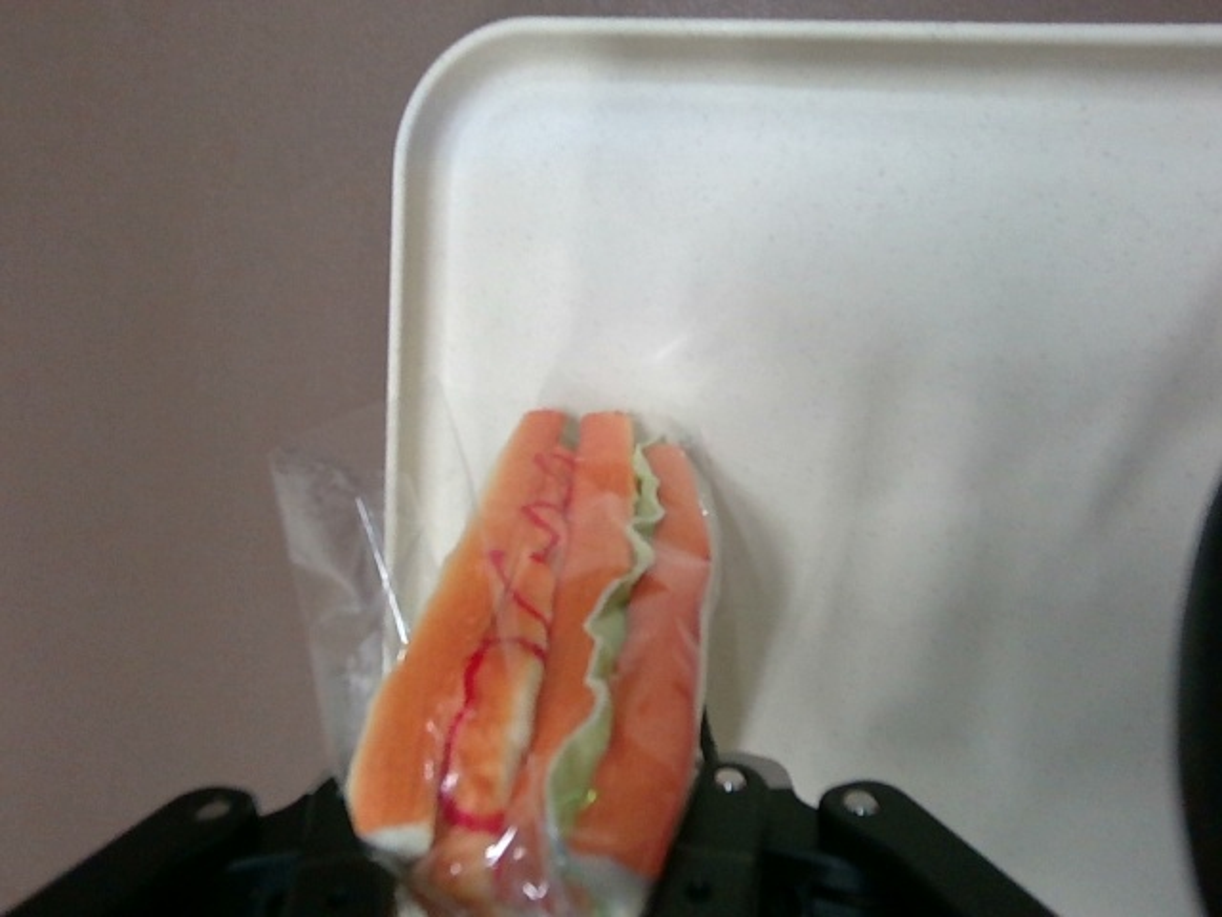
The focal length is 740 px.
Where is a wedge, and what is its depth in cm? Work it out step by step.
Pixel: (554, 660)
Endpoints: (417, 625), (698, 725)
Size in the image = sqrt((698 - 417)^2 + (725 - 625)^2) = 298 px
Real size ≈ 4.6 cm
Depth = focal length * real size / size in the image = 740 * 4.6 / 298 = 11.4 cm
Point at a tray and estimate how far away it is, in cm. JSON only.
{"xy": [860, 287], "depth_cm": 16.2}
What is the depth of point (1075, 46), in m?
0.142
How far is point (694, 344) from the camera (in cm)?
17.5
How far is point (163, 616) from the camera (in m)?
0.253
